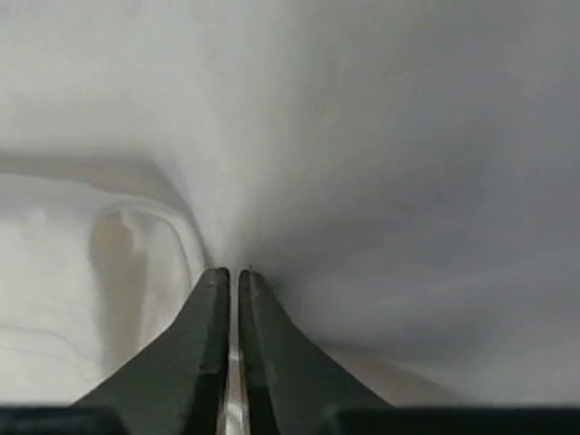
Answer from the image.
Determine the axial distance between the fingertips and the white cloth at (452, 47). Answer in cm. 0.5 centimetres
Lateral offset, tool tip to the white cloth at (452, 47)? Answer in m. right 0.034 metres
